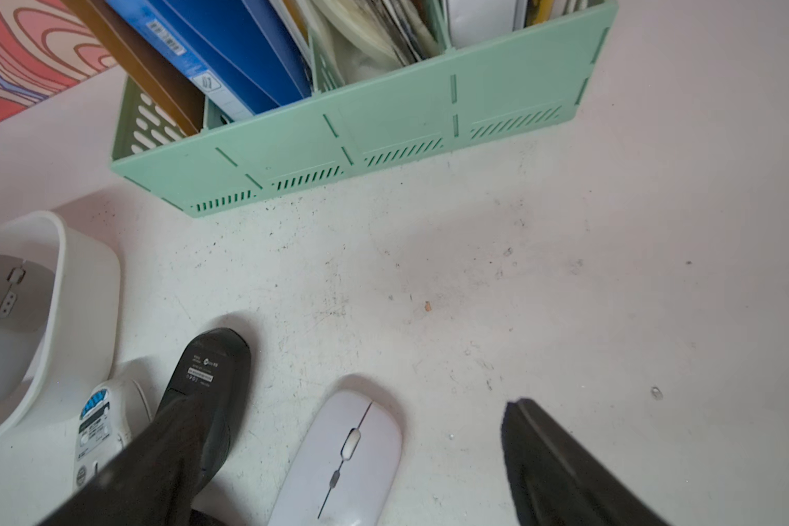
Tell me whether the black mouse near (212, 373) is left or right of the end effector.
Left.
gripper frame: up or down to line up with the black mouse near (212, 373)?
Down.
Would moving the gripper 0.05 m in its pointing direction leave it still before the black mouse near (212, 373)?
Yes.
